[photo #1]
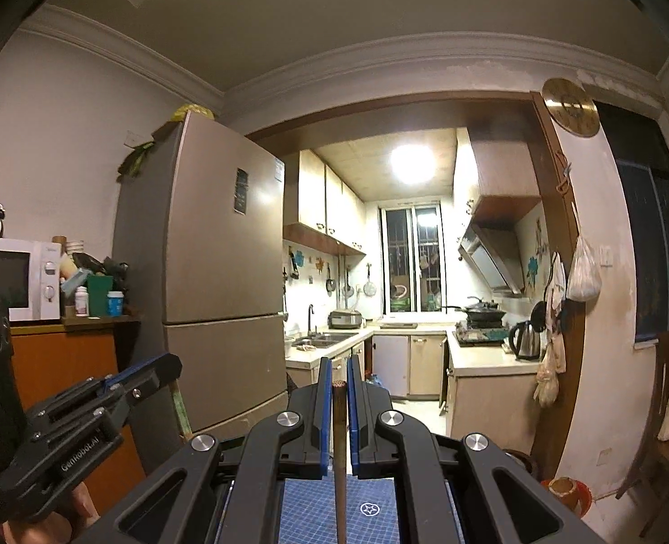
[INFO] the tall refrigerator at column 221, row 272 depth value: 86.6 centimeters
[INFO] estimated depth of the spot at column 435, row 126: 132.1 centimeters
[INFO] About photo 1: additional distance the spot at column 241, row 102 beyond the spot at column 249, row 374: 57.8 centimeters
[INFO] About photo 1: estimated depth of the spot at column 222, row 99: 157.3 centimeters
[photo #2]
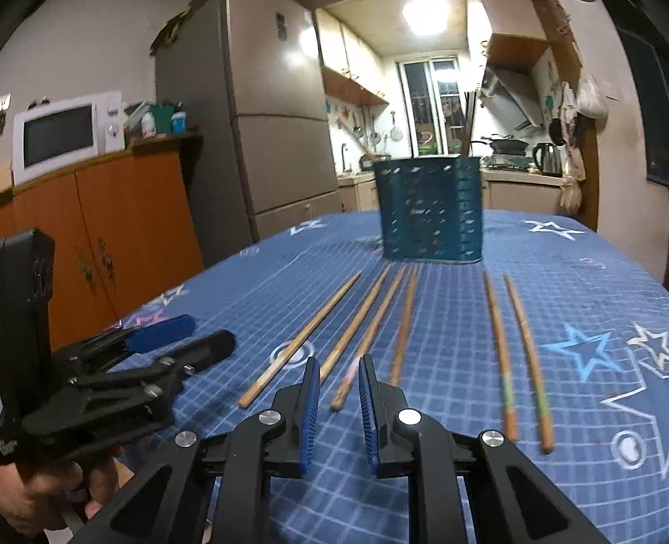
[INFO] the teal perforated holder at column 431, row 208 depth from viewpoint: 33.5 centimeters
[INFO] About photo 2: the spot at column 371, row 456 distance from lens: 6.7 centimeters
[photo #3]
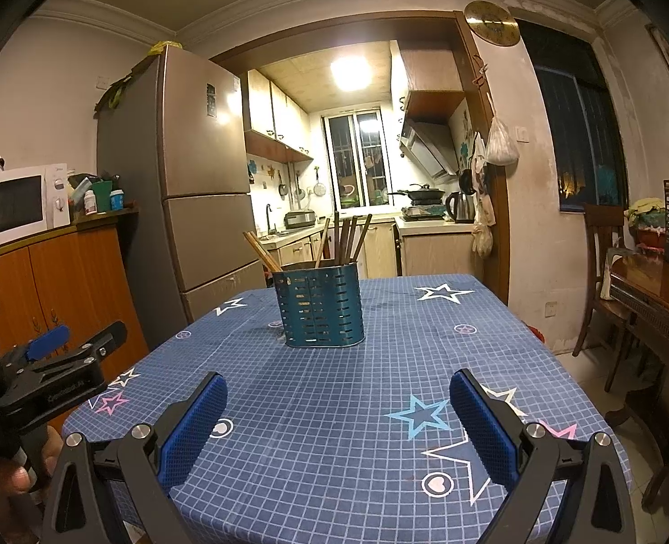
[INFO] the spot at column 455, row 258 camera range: 159.8 centimeters
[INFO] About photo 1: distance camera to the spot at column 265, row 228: 108.7 centimeters
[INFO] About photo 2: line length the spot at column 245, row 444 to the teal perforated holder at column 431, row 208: 33.6 centimeters
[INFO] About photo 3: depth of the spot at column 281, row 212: 324.2 centimeters
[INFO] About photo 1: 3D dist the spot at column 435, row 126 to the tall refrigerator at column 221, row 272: 131.2 centimeters
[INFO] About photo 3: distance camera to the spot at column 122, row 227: 95.0 centimeters
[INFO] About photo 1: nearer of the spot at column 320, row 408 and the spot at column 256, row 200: The spot at column 320, row 408
